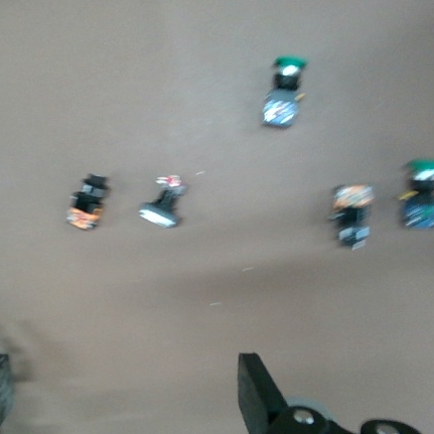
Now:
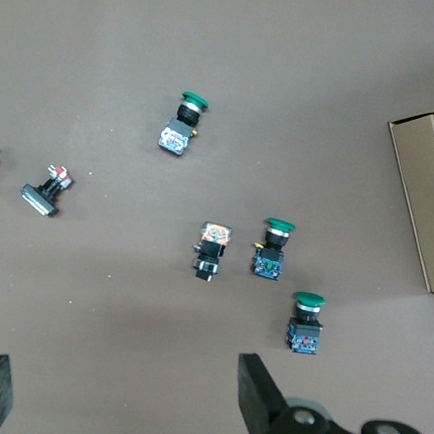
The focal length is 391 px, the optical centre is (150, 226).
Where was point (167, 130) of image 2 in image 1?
[270, 103]
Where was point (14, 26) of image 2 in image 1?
[86, 55]
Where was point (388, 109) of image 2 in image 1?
out of view
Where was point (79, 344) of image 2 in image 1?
[235, 342]
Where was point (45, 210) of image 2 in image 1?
[168, 222]
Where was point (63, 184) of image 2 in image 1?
[177, 192]
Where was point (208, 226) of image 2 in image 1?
[344, 189]
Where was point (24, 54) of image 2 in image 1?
[103, 78]
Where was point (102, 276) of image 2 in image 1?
[240, 270]
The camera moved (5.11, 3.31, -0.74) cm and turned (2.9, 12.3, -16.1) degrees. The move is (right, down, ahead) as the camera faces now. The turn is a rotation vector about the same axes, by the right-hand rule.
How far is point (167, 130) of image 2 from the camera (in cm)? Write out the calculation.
In image 1: (270, 103)
Lens distortion: small
With the camera's turn undone = (270, 103) rotated by (-2.9, -12.3, 16.1) degrees = (207, 154)
Disparity in x = 207 − 167 = 40 px
Pixels from centre = 207 − 150 = 57 px
Depth = (focal length × move right − pixels from centre × move ahead) ÷ disparity = (391 × 5.11 − 57 × (-0.74)) ÷ 40 = (1998.01 − (-42.18)) ÷ 40 = 2040.19 ÷ 40 = 51.0 cm
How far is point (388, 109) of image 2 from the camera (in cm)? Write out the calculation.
In image 1: out of view, so can't triangulate
Depth ≈ 51.8 cm
